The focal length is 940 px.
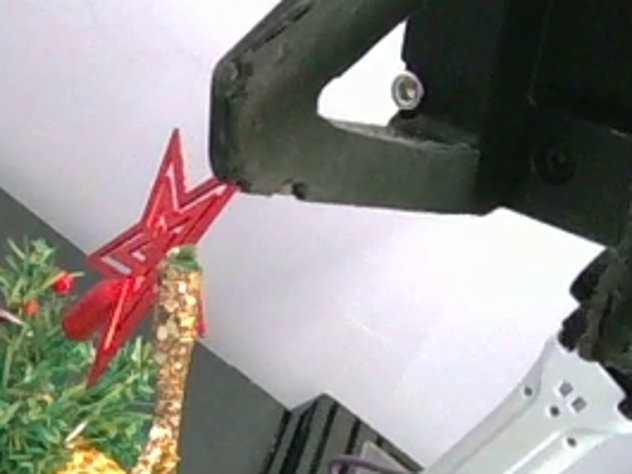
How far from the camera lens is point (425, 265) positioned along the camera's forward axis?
90.3 centimetres

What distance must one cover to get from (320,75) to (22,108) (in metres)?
0.855

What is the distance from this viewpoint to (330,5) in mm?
116

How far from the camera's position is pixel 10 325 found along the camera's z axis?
34.9 cm

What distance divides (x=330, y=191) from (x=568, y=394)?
1.374 feet

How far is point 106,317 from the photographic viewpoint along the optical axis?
301 mm

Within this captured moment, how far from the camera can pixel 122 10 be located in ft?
2.838

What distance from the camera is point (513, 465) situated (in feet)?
1.813

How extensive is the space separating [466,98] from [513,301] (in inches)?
30.12

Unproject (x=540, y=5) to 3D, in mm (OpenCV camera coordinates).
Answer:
(34, -36, 159)

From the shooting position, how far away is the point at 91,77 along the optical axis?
89.1cm

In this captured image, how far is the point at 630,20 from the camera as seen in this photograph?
6.12 inches

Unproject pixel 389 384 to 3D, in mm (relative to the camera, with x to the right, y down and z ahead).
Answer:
(72, 149, 956)

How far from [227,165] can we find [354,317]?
828 millimetres

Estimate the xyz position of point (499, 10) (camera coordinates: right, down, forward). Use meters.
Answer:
(0.026, -0.033, 0.150)

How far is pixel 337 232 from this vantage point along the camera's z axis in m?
0.905

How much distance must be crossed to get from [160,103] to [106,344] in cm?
62.5

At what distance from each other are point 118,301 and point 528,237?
63.0 cm
